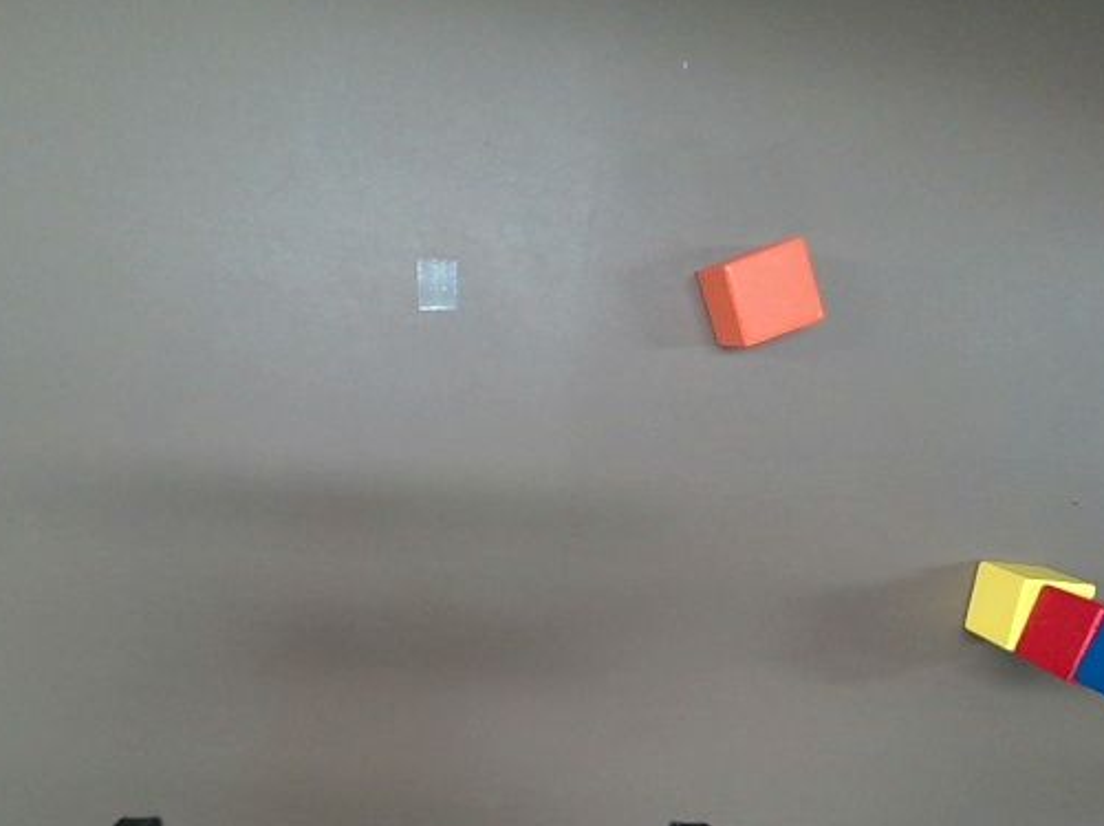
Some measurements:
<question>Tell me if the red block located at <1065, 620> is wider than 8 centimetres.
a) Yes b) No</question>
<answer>b)</answer>
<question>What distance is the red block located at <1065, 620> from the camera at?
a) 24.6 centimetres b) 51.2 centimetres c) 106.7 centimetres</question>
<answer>b)</answer>
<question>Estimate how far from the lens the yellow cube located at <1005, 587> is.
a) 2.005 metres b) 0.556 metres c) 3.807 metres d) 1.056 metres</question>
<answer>b)</answer>
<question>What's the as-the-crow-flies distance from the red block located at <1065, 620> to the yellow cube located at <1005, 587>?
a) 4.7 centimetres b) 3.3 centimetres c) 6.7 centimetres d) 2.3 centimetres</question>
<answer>a)</answer>
